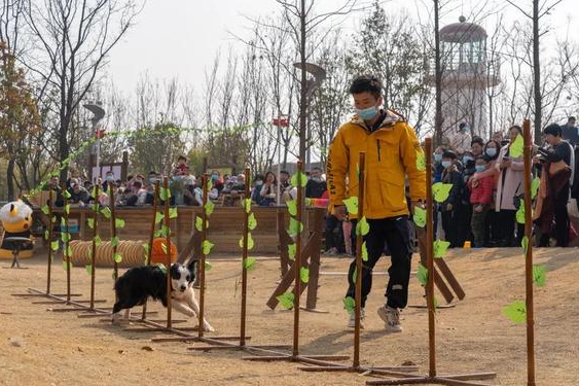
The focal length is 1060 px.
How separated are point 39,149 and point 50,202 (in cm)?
2483

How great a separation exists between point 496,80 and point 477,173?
13816mm

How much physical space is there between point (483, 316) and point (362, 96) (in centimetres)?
337

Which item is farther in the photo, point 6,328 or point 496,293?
point 496,293

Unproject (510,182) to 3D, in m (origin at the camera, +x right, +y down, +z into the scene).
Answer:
(3.19, -0.15, 15.28)

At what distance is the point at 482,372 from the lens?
695 centimetres

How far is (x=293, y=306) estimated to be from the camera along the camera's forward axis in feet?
27.4

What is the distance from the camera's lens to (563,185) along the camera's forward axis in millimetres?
14117

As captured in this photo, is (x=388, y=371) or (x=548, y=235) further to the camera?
(x=548, y=235)

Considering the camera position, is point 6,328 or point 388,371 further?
point 6,328

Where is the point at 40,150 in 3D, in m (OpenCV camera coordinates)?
(-9.00, -1.52, 38.06)

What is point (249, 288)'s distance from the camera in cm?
1526

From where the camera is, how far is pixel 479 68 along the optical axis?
29.5m

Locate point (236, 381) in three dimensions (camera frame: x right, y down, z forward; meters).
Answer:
(-0.32, 1.12, 6.28)

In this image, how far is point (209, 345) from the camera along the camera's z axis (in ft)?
28.1

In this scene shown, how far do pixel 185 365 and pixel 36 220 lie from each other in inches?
743

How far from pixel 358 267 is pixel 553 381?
5.18ft

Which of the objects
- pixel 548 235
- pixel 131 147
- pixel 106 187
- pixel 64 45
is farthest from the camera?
pixel 131 147

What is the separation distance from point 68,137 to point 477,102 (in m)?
16.3

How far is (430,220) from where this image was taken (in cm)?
680

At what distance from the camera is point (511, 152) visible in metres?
6.21

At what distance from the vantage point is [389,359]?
758 cm

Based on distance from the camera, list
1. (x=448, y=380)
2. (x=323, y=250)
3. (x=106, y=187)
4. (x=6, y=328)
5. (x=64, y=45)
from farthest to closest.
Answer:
1. (x=64, y=45)
2. (x=106, y=187)
3. (x=323, y=250)
4. (x=6, y=328)
5. (x=448, y=380)
